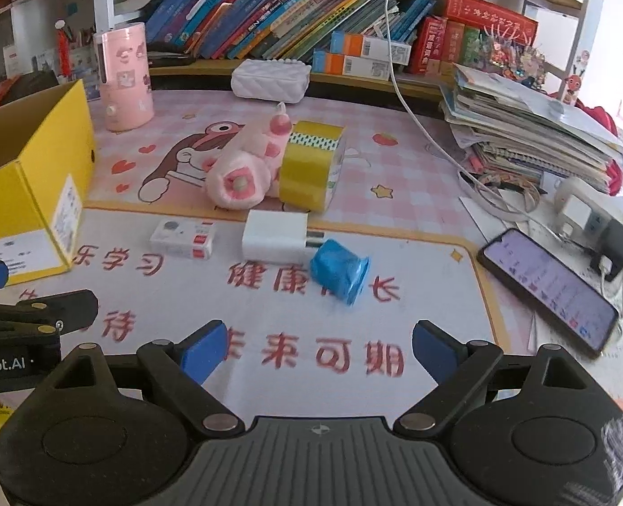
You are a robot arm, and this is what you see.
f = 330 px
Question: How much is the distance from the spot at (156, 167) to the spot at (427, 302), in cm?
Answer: Around 33.0 centimeters.

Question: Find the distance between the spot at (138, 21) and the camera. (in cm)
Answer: 54.0 centimeters or so.

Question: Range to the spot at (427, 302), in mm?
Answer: Roughly 257 millimeters from the viewpoint.

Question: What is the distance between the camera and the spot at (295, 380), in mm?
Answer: Roughly 205 millimeters.

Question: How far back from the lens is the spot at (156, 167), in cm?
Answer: Its depth is about 36.3 centimeters.

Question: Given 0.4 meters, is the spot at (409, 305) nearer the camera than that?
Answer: yes

